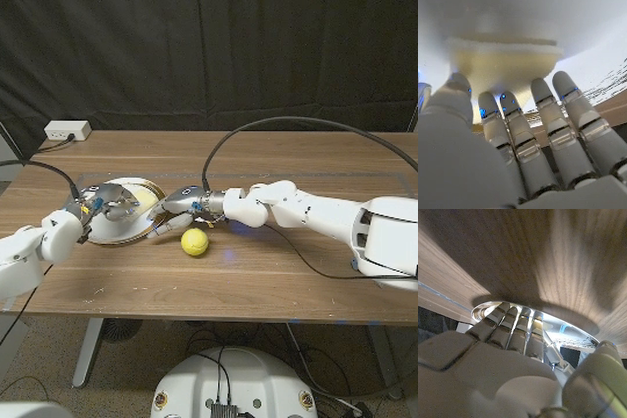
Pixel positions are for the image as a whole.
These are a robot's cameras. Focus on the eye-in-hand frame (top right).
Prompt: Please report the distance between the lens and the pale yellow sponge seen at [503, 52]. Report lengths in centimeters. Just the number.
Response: 14.2

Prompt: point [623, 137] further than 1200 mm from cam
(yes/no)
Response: No

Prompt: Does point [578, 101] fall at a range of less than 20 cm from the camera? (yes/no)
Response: Yes

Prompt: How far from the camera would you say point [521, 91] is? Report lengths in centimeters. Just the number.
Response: 15.9

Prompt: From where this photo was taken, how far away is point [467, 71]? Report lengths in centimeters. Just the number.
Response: 14.3

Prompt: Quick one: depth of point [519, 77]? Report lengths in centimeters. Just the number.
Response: 15.2

